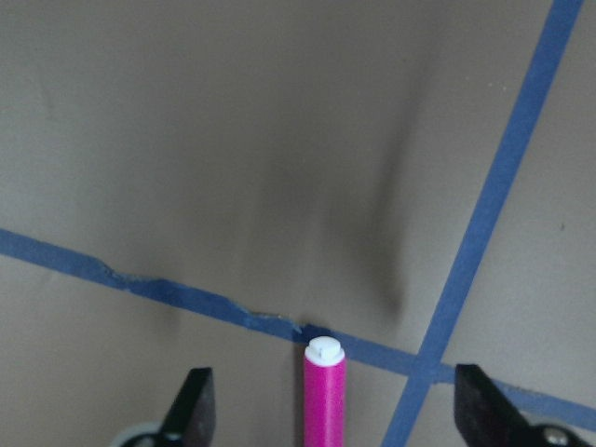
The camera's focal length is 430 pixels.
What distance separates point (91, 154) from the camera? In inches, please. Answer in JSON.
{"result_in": 6.3}
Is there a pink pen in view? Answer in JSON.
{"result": true}
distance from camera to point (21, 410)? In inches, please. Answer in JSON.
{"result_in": 7.2}
